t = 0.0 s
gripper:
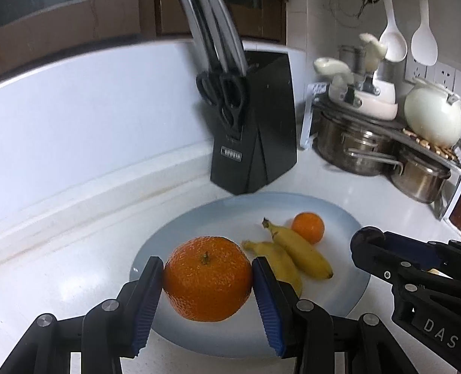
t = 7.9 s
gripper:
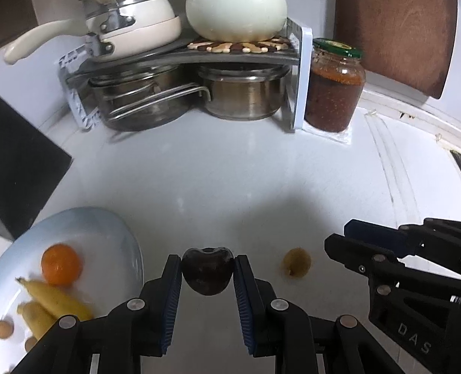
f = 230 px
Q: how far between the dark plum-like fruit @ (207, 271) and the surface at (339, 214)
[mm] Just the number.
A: 199
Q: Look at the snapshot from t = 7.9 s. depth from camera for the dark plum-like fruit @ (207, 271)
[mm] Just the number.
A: 109
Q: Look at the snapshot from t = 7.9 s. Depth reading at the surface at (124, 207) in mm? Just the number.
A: 263
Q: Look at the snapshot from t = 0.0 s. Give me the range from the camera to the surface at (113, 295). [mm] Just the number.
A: 218
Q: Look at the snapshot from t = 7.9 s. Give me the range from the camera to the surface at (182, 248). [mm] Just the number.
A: 225
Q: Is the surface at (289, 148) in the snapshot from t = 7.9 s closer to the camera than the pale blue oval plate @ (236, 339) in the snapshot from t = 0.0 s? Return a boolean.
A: false
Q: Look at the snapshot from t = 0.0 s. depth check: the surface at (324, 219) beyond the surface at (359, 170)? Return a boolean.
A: false
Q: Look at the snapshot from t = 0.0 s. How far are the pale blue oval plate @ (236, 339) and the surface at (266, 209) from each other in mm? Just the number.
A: 198
